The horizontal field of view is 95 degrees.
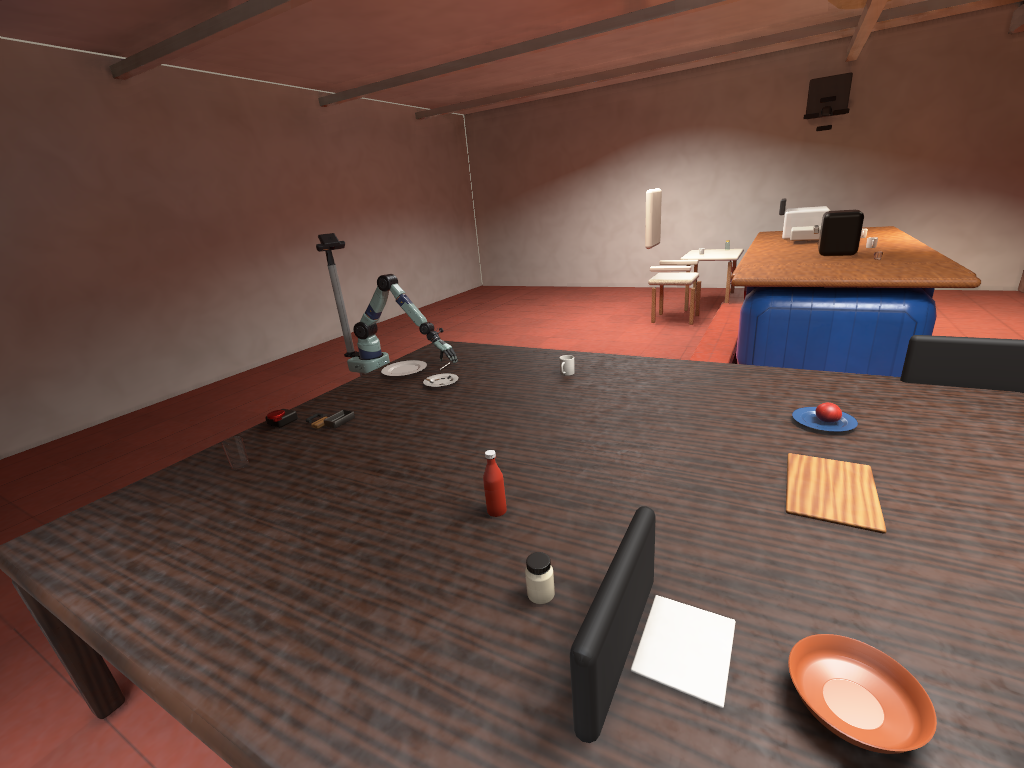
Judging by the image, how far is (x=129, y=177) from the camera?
4613mm

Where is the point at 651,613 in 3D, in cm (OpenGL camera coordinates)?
(32.8, -53.9, -110.5)

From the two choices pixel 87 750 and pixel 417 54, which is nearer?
pixel 87 750

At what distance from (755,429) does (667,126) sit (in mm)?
7115

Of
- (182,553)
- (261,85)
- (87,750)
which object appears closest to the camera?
(182,553)

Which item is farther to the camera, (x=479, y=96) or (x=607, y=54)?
(x=479, y=96)

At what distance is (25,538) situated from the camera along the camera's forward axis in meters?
1.620

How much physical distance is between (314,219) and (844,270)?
20.165ft

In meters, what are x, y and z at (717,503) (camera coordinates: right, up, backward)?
(0.643, -0.374, -1.470)

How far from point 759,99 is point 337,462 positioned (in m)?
7.776

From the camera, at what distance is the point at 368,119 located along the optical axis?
706.8cm

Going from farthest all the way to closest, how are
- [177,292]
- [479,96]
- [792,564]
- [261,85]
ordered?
[479,96], [261,85], [177,292], [792,564]

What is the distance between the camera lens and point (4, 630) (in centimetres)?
224.4

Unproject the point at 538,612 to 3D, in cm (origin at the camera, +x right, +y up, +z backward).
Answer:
(6.5, -55.7, -114.5)

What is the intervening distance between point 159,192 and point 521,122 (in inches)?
233.73

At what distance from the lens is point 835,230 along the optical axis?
4195mm

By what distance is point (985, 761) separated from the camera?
78.5 centimetres

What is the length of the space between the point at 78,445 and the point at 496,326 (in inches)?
184.18

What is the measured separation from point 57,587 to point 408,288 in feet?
23.694

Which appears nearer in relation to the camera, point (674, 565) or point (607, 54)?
point (674, 565)

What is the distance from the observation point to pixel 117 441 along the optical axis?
164.65 inches

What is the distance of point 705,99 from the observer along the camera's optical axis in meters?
7.035

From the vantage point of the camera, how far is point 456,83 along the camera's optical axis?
6571 millimetres
